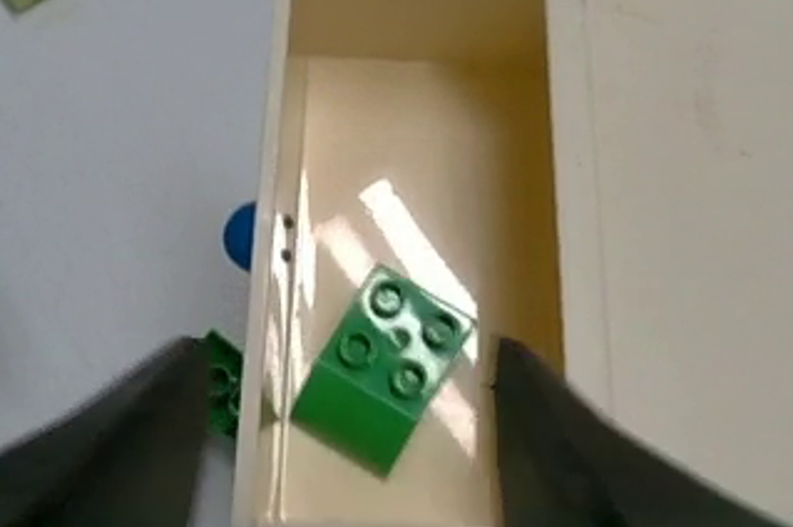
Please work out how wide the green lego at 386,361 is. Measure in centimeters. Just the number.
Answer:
3.1
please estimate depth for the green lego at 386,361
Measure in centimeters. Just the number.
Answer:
25.8
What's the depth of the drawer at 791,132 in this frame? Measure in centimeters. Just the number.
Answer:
22.5
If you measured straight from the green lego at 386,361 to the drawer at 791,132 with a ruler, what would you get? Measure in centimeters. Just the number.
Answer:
11.5
